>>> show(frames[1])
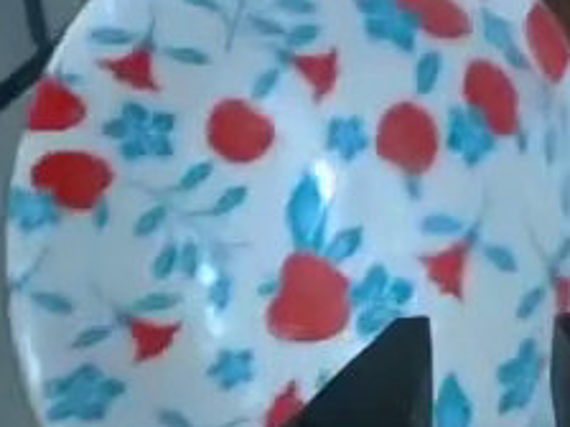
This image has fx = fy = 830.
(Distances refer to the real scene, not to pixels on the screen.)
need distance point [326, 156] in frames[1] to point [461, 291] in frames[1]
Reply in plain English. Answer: About 4.1 cm.
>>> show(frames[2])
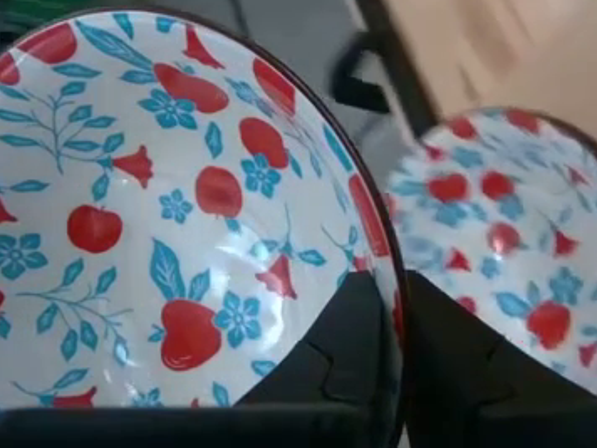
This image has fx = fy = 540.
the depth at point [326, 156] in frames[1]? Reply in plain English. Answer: That's 17.3 cm.
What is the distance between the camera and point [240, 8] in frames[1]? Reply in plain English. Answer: Around 15.9 cm.
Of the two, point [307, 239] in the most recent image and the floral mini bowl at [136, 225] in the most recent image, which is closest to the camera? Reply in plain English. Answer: It looks like point [307, 239] in the most recent image is nearer.
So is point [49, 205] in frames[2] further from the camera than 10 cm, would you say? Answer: Yes.
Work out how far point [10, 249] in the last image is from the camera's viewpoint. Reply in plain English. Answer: Approximately 15.4 cm.
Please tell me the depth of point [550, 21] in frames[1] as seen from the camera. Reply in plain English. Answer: It's 11.3 cm away.
